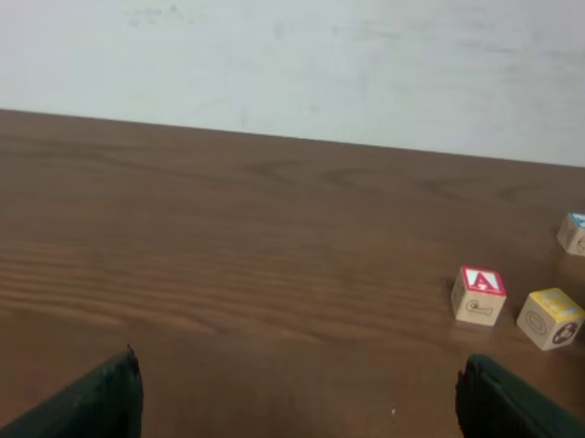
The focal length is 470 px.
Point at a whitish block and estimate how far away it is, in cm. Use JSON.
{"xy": [550, 320], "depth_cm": 32.3}
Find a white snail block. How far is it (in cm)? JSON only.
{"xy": [581, 233], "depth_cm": 42.9}
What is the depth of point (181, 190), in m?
0.473
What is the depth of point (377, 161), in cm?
57.4
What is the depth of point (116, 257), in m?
0.374
